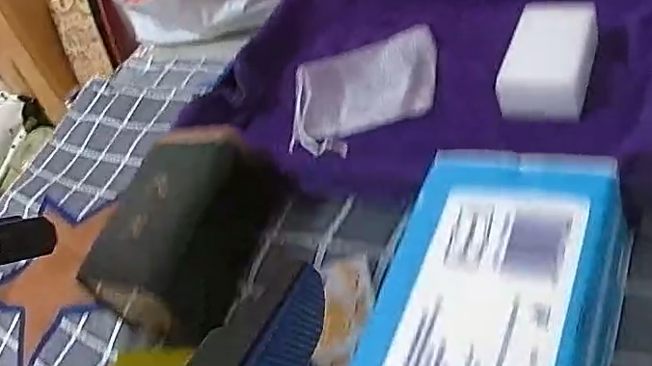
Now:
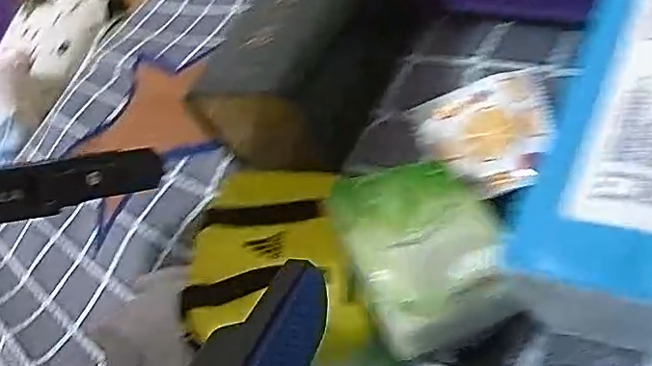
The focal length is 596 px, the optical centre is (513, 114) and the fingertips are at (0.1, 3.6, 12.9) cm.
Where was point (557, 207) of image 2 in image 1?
out of view
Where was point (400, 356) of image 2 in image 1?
out of view
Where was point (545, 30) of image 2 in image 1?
[389, 207]
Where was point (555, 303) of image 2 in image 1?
out of view
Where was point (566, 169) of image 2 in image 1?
out of view
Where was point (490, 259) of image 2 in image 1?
out of view
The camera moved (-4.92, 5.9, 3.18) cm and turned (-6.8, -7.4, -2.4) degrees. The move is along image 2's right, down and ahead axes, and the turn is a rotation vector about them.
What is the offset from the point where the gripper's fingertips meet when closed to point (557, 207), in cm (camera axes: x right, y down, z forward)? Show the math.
Same point in image 1: out of view, so can't triangulate
Depth by eye ≈ 18.0 cm
Right of the camera = (x - centre x) * depth / focal length = (557 - 513) * 18.0 / 596 = 1.3 cm
Down from the camera = (y - centre y) * depth / focal length = (207 - 114) * 18.0 / 596 = 2.8 cm
Offset = (right, down, depth) - fingertips = (1.3, 2.8, 18.0) - (0.1, 3.6, 12.9) = (1.2, -0.8, 5.1) cm
Would the fingertips close on that exact spot? no
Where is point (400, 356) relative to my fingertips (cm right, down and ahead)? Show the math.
Same point in image 1: out of view, so can't triangulate
Depth by eye ≈ 19.6 cm
Right of the camera ≈ -4.0 cm
Down from the camera ≈ 8.6 cm
Offset = (right, down, depth) - fingertips = (-4.0, 8.6, 19.6) - (0.1, 3.6, 12.9) = (-4.1, 5.0, 6.7) cm
Would the fingertips close on that exact spot? no
